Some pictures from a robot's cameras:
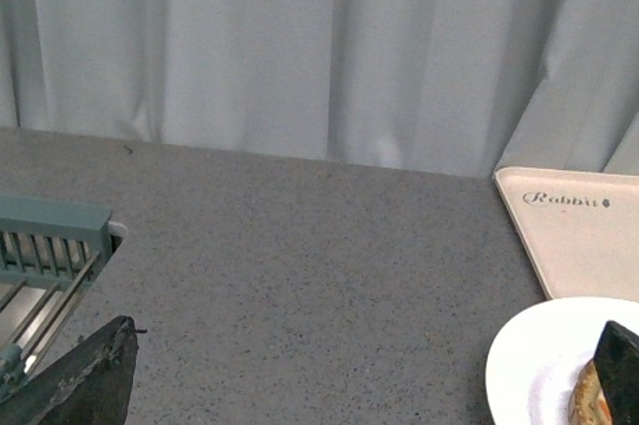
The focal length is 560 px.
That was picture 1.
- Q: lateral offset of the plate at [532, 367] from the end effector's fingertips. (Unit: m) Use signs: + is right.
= 0.147
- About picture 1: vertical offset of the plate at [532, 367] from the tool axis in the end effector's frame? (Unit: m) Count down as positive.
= 0.204
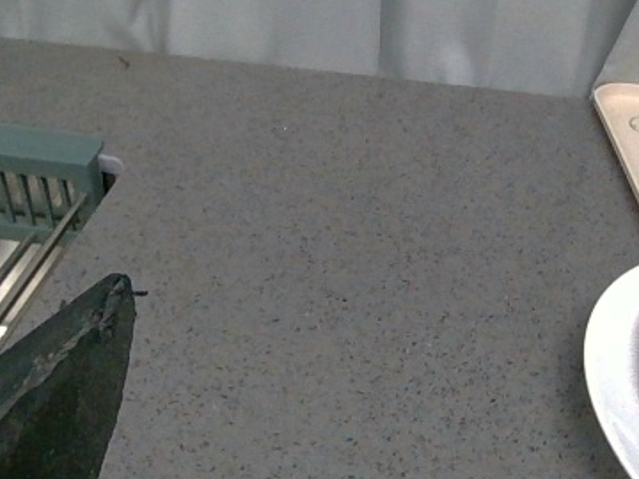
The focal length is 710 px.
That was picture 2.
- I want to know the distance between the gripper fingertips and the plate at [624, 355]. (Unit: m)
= 0.307
